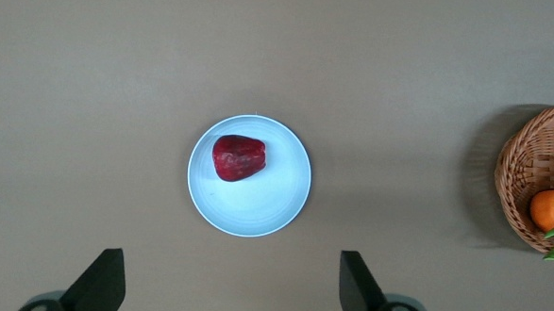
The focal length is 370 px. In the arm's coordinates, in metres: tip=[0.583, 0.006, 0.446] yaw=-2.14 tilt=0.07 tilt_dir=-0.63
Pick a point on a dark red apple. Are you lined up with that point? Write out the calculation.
Dark red apple: pixel (238, 155)
Spot straight below the gripper: (247, 171)
Gap right in the picture ~ -0.013 m
Gap up in the picture ~ 0.025 m
Picture right, in the arm's axes = (cos(yaw), sin(yaw)) = (cos(-2.14), sin(-2.14)) = (-0.539, -0.842)
Picture up, in the arm's axes = (-sin(yaw), cos(yaw)) = (0.842, -0.539)
Move = gap right * picture right + gap up * picture up = -0.013 * (-0.539, -0.842) + 0.025 * (0.842, -0.539) = (0.028, -0.003) m
Target = tip + move = (0.583, 0.006) + (0.028, -0.003) = (0.611, 0.003) m
Distance to move = sqrt(0.028**2 + (-0.003)**2) = 0.028 m
Lined up (within 0.02 m)? 0.028 >= 0.02, so no
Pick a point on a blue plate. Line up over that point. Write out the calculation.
Blue plate: pixel (255, 205)
Spot straight below the gripper: (247, 171)
Gap right in the picture ~ 0.010 m
Gap up in the picture ~ -0.065 m
Picture right, in the arm's axes = (cos(yaw), sin(yaw)) = (cos(-2.14), sin(-2.14)) = (-0.539, -0.842)
Picture up, in the arm's axes = (-sin(yaw), cos(yaw)) = (0.842, -0.539)
Move = gap right * picture right + gap up * picture up = 0.010 * (-0.539, -0.842) + (-0.065) * (0.842, -0.539) = (-0.060, 0.027) m
Target = tip + move = (0.583, 0.006) + (-0.060, 0.027) = (0.523, 0.033) m
Distance to move = sqrt((-0.060)**2 + 0.027**2) = 0.066 m
Lined up before the move (within 0.02 m)? 0.066 >= 0.02, so no
